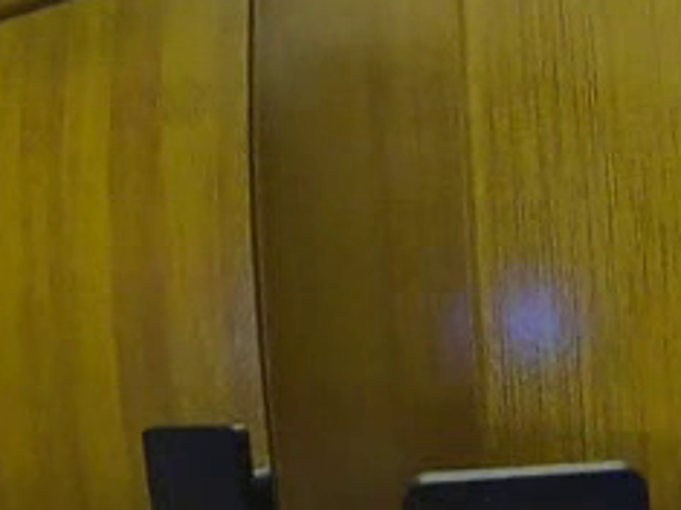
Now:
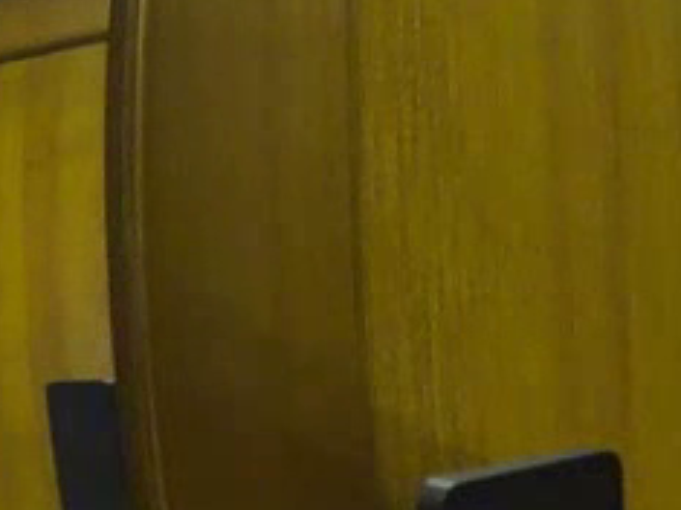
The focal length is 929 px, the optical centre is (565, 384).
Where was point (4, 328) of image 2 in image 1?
[84, 346]
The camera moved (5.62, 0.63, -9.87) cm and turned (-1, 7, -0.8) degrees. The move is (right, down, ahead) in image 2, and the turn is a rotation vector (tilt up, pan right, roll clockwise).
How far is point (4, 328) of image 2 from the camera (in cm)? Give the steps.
Same point in image 1: (84, 346)
Lens distortion: too large to triangulate
Depth ≈ 33.2 cm
